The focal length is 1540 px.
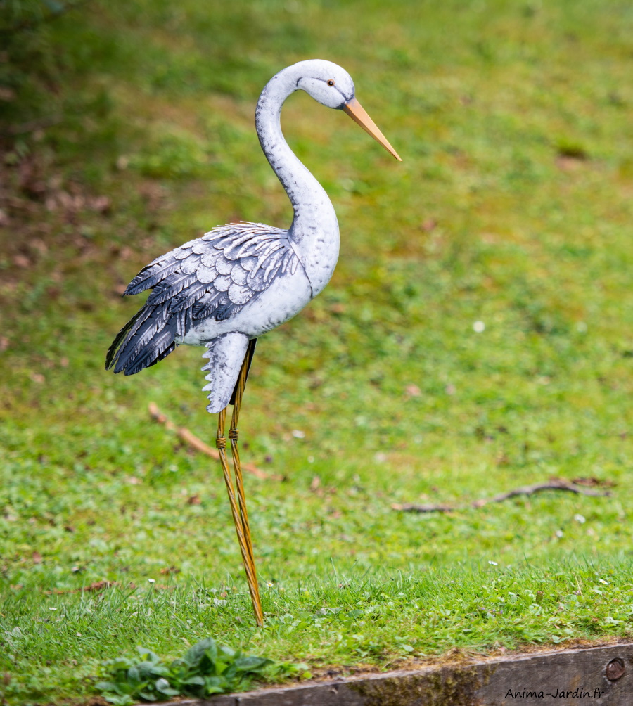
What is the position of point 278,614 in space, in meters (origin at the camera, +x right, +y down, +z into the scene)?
(-0.19, 1.27, 7.50)

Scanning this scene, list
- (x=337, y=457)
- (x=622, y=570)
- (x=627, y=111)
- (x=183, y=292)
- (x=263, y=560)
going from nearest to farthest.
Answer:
(x=183, y=292) < (x=622, y=570) < (x=263, y=560) < (x=337, y=457) < (x=627, y=111)

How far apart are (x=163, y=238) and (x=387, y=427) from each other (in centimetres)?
375

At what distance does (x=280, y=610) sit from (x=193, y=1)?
1635cm

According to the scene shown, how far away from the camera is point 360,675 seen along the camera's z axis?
6359 millimetres

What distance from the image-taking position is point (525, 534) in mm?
10883

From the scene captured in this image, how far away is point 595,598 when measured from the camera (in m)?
7.62

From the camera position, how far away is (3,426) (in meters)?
12.5

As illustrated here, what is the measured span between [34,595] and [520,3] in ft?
61.7

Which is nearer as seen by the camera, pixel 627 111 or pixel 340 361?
pixel 340 361

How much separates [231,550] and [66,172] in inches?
298

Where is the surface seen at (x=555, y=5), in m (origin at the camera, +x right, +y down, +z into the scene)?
(3.99, -5.81, 25.80)

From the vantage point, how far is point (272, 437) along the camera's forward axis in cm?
1330

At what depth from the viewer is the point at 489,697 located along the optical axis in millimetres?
6621

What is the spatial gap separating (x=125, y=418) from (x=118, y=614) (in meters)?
5.53

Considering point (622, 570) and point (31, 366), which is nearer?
point (622, 570)

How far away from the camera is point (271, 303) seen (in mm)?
6930

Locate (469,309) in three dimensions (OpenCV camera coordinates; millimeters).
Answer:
(1594, -458, 16094)

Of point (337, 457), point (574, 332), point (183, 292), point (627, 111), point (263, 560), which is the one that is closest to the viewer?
point (183, 292)

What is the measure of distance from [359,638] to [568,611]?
3.80 ft

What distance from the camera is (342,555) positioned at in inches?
403

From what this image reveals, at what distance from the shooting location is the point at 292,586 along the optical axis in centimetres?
852

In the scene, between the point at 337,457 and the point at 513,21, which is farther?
the point at 513,21
